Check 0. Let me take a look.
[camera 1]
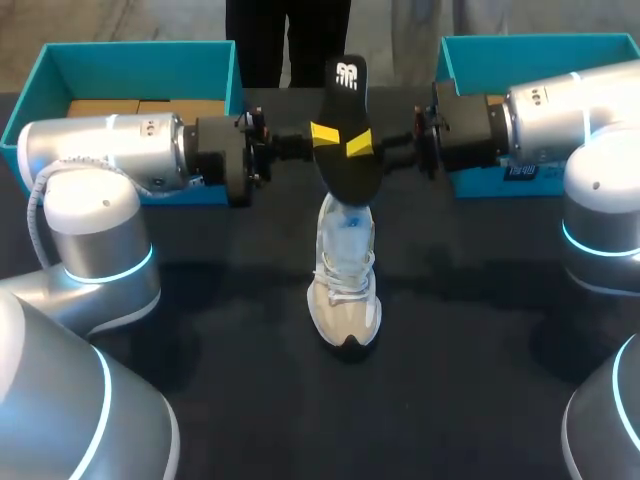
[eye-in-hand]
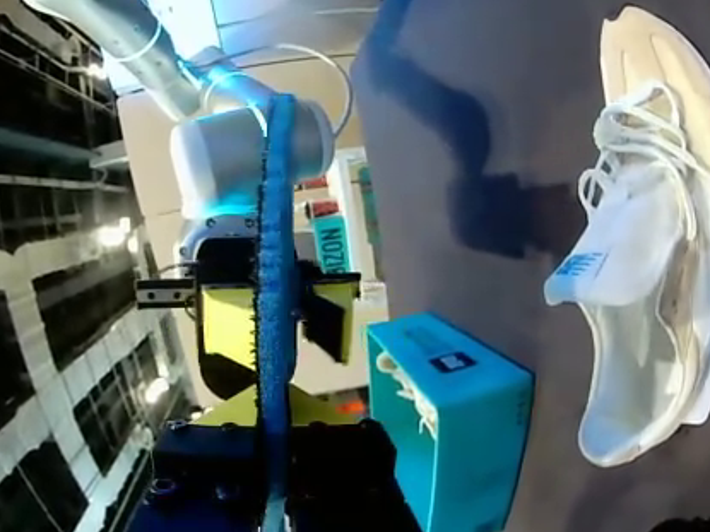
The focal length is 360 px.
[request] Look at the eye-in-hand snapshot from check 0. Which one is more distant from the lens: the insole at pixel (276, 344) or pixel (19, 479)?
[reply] pixel (19, 479)
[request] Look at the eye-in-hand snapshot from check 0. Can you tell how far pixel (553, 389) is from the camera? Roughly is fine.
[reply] roughly 0.37 m
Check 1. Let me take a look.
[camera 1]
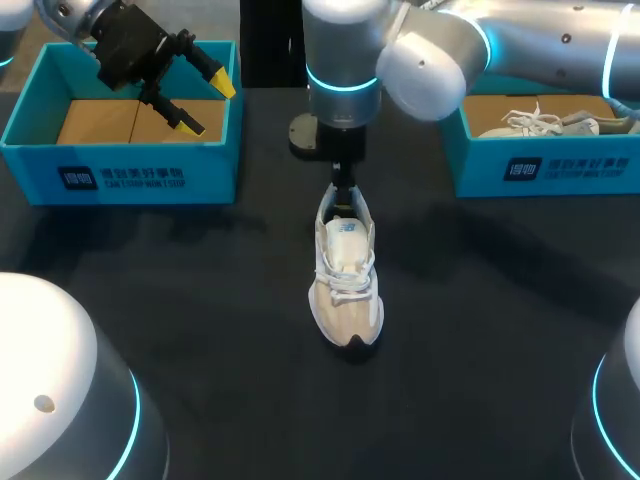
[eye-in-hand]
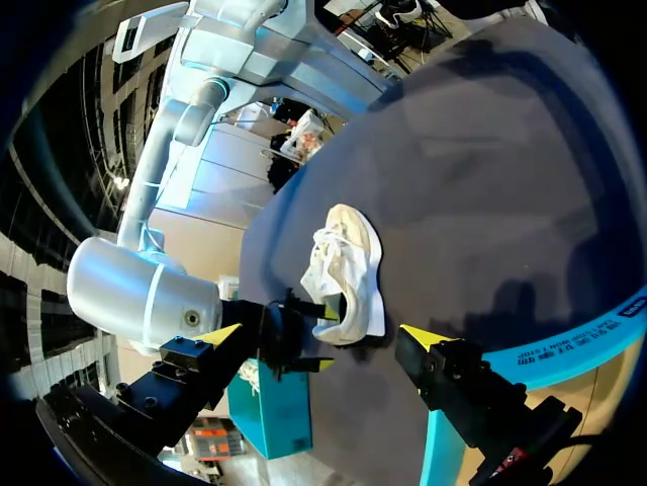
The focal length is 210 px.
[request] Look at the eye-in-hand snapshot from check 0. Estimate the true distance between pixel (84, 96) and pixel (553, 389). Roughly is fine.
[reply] roughly 7.33 m
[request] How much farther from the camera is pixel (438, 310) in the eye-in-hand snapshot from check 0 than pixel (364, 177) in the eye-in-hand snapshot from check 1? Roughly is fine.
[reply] 0.22 m
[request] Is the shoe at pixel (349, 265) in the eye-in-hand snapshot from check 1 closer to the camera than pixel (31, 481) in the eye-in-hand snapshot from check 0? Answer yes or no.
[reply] yes
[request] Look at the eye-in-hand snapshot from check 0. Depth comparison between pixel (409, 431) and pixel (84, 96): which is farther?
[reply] pixel (84, 96)
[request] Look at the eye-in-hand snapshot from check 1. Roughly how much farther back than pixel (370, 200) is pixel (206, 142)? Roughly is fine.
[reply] roughly 1.25 m
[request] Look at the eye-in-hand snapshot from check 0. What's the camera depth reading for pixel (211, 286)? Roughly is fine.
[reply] roughly 0.19 m
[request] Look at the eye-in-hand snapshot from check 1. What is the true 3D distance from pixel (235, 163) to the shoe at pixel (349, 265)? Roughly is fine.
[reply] roughly 2.70 m
